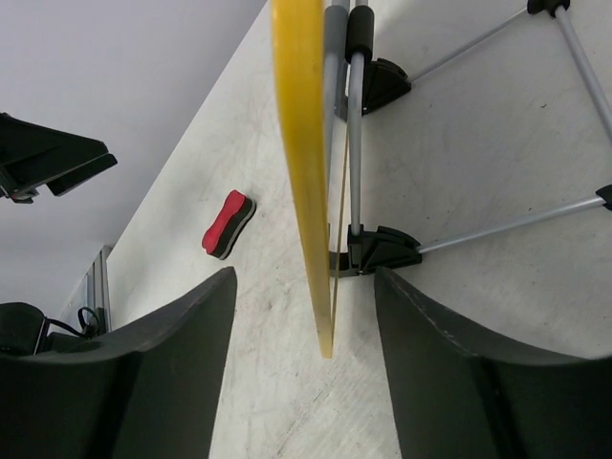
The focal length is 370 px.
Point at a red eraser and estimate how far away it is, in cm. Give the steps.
Position in the image: (236, 212)
Endpoints: (210, 255), (246, 196)
Size in the image = sqrt((246 - 210)**2 + (255 - 196)**2) = 69 px
Actual size ~ 7.0 cm
Depth = focal length * actual size / size in the image = 370 * 7.0 / 69 = 37.5 cm
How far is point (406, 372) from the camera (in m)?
0.104
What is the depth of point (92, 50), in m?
0.621
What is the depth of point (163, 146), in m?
0.738
